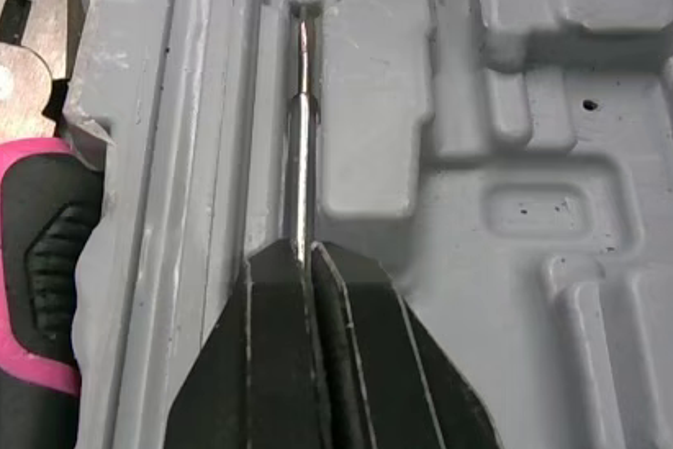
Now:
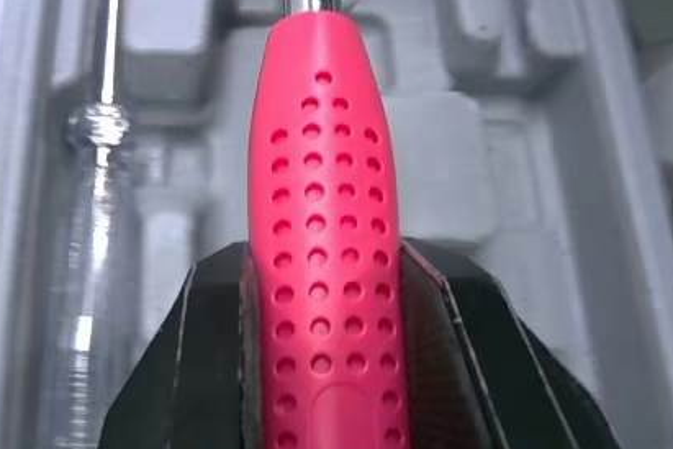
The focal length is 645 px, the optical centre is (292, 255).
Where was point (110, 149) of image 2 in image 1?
hidden
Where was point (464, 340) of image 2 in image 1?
on the gripper
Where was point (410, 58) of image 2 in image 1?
[652, 207]
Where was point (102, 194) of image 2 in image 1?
hidden
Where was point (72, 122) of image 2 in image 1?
hidden
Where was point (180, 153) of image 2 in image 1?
hidden
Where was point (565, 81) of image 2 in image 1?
out of view
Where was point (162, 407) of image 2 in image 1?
on the gripper
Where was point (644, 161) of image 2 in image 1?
out of view
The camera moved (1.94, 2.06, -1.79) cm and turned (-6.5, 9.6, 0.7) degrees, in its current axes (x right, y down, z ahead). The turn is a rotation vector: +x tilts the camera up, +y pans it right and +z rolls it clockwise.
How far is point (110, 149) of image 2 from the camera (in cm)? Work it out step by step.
Match in image 1: hidden, so can't triangulate
Depth ≈ 12.5 cm
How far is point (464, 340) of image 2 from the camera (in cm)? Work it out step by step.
Match in image 1: it moves with the camera, so can't triangulate
Depth ≈ 6.5 cm
